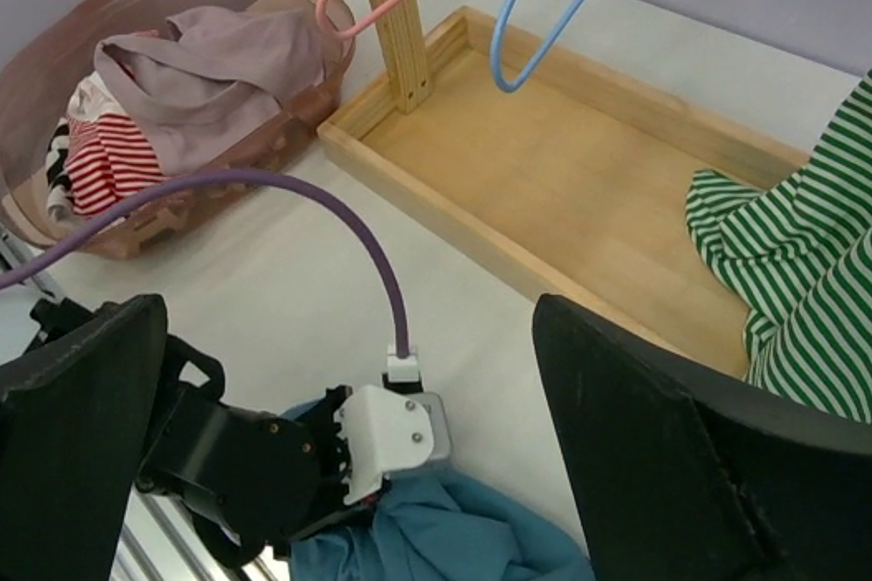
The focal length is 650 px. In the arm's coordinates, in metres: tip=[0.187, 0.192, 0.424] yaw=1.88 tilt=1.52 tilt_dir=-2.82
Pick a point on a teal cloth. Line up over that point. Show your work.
Teal cloth: at (445, 547)
Going straight down, the gripper lands at: (469, 568)
Offset right in the image ≈ -0.015 m
Offset up in the image ≈ 0.013 m
Image right, in the arm's axes = (cos(yaw), sin(yaw)) = (cos(1.88), sin(1.88)) = (-0.304, 0.953)
Image up, in the arm's axes = (-sin(yaw), cos(yaw)) = (-0.953, -0.304)
Move = offset right * image right + offset up * image up = -0.015 * (-0.304, 0.953) + 0.013 * (-0.953, -0.304) = (-0.008, -0.018) m
Target = tip + move = (0.187, 0.192) + (-0.008, -0.018) = (0.179, 0.174) m
Distance to move = sqrt((-0.008)^2 + (-0.018)^2) = 0.01970 m
Lined up to begin with (within 0.02 m)? 0.01970 < 0.02, so yes
